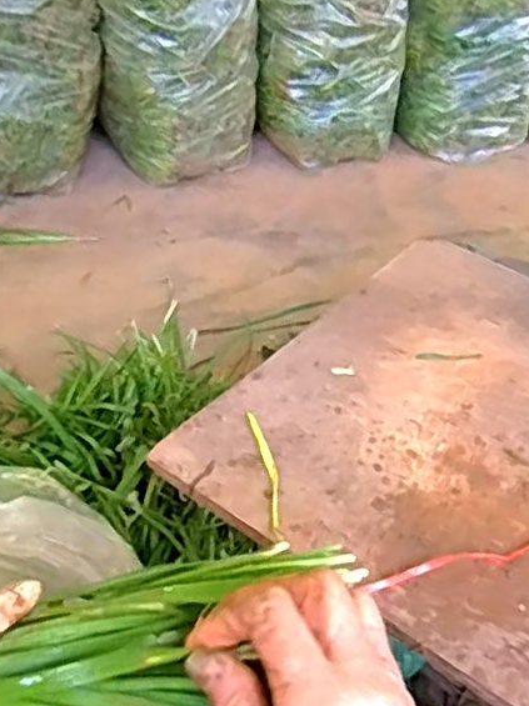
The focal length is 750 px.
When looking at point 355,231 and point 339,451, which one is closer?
point 339,451

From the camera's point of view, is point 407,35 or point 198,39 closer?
point 198,39

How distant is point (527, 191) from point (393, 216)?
1.102 feet

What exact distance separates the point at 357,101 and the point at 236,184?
0.301m

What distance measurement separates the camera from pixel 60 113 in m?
1.383

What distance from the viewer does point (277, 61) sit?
4.891 feet

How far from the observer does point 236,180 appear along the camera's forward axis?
1571 mm

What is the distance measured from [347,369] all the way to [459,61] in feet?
3.817

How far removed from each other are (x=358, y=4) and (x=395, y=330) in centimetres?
101.2

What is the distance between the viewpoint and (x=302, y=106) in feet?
5.011

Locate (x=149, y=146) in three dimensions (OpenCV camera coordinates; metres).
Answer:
(-0.219, -0.396, 1.462)

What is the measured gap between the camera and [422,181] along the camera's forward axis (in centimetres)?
160.5

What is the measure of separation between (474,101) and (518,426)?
1.191 metres

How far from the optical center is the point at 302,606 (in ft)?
1.006

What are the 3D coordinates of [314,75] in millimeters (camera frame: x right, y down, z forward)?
(101, -556, 1499)

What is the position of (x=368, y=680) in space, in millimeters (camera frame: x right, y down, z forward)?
(39, 122, 279)

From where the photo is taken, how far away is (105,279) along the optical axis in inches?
51.17

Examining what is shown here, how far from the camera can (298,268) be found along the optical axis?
4.438ft

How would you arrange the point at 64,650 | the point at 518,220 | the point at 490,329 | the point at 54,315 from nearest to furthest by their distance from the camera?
1. the point at 64,650
2. the point at 490,329
3. the point at 54,315
4. the point at 518,220

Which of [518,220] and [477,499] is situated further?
[518,220]

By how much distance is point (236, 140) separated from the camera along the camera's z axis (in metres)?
1.542

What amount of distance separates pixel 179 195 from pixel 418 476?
1.076 metres

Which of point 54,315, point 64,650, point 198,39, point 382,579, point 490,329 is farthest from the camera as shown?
point 198,39
